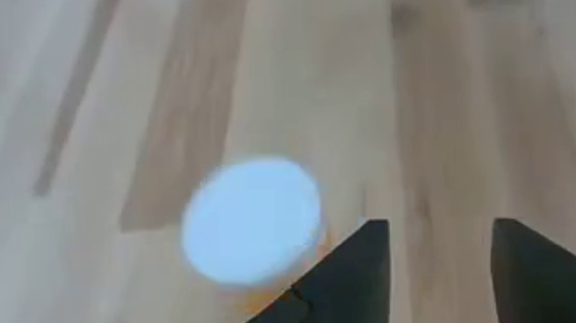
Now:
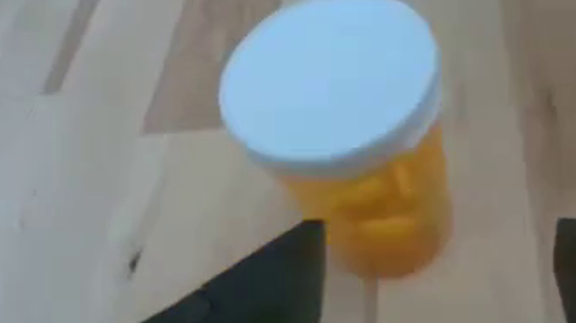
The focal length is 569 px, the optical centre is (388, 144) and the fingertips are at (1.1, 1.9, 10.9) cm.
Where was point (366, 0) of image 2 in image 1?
[275, 165]
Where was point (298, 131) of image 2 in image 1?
[230, 262]
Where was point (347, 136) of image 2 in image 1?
[260, 267]
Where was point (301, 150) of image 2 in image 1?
[232, 276]
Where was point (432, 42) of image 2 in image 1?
[314, 198]
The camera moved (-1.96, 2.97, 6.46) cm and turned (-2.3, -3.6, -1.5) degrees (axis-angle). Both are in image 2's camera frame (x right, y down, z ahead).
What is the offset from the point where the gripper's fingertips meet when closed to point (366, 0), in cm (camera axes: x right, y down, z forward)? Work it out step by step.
Match in image 1: (275, 165)
Lens distortion: small
With the camera's turn undone = (275, 165) rotated by (2.3, 3.6, 1.5) degrees = (312, 140)
Shift in y = 140 - 0 = 140 px
Pixels from centre = 140 - 144 = -4 px
Depth = (focal length · move down - pixels from centre · move ahead) / shift = (569 · 2.97 - (-4) · 6.46) / 140 = (1689.93 - (-25.84)) / 140 = 1715.77 / 140 = 12.3 cm
Right of the camera = (x - centre x) · depth / focal length = (366 - 388) · 12.3 / 569 = -0.5 cm
Down from the camera = (y - centre y) · depth / focal length = (0 - 144) · 12.3 / 569 = -3.1 cm
From the fingertips = (right, down, depth) - fingertips = (-0.5, -3.1, 12.3) - (1.1, 1.9, 10.9) = (-1.6, -5.0, 1.4) cm
Would closing now pinch that exact spot? no
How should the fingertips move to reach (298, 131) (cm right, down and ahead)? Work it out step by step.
Match in image 1: (230, 262)
Lens distortion: small
With the camera's turn undone = (230, 262) rotated by (2.3, 3.6, 1.5) degrees = (266, 233)
Shift in y = 233 - 131 = 102 px
Pixels from centre = 233 - 144 = 89 px
Depth = (focal length · move down - pixels from centre · move ahead) / shift = (569 · 2.97 - 89 · 6.46) / 102 = (1689.93 - 574.94) / 102 = 1114.99 / 102 = 10.9 cm
Right of the camera = (x - centre x) · depth / focal length = (298 - 388) · 10.9 / 569 = -1.7 cm
Down from the camera = (y - centre y) · depth / focal length = (131 - 144) · 10.9 / 569 = -0.2 cm
From the fingertips = (right, down, depth) - fingertips = (-1.7, -0.2, 10.9) - (1.1, 1.9, 10.9) = (-2.8, -2.1, 0.0) cm
Would closing now pinch that exact spot? no
